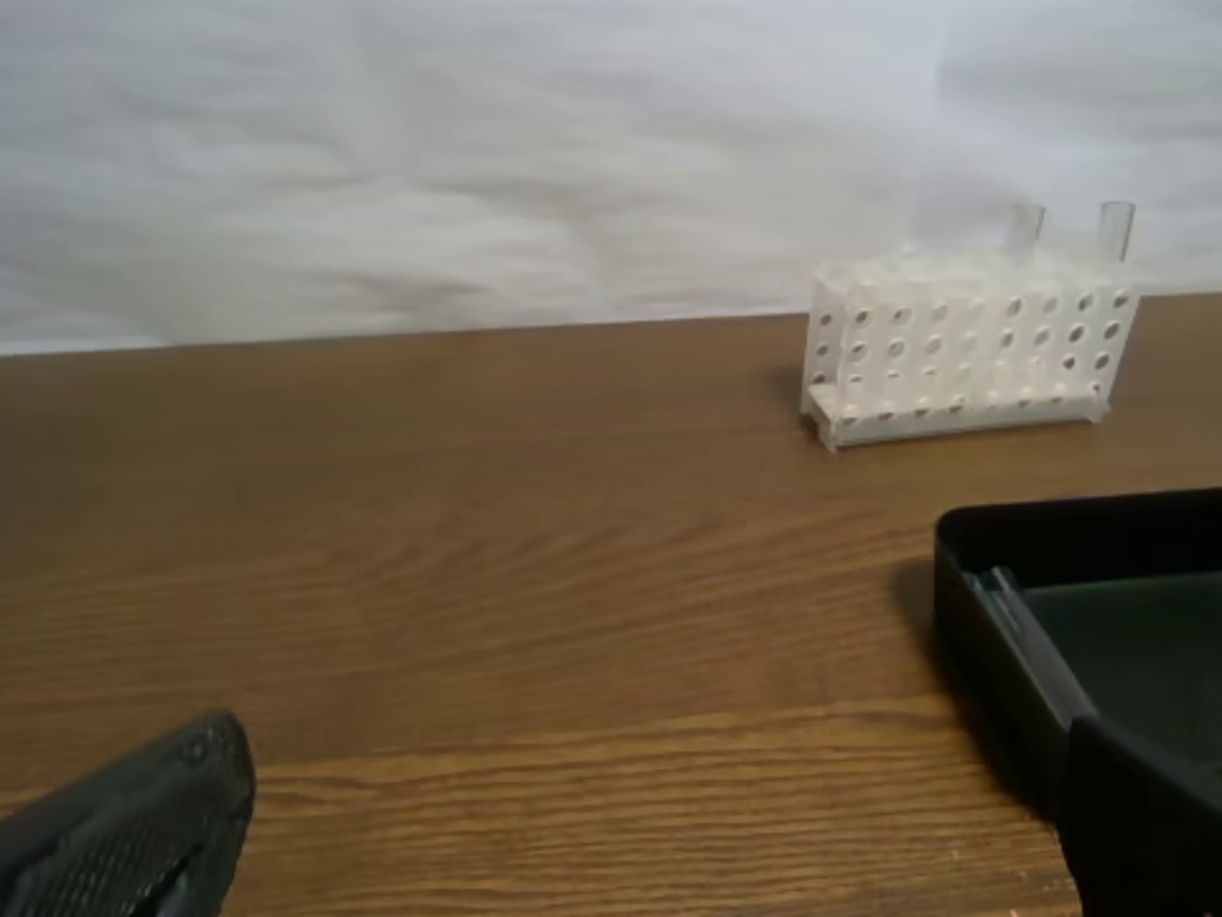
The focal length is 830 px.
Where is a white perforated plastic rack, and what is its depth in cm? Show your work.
Pixel: (966, 342)
Edge pixels: (808, 339), (1135, 307)
Size in the image = √((1135 − 808)² + (339 − 307)²) = 329 px
Physical size ≈ 18.6 cm
Depth = focal length × physical size / size in the image = 830 × 18.6 / 329 = 46.9 cm
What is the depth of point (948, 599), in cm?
33.4
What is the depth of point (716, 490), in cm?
44.5
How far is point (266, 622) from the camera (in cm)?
35.8
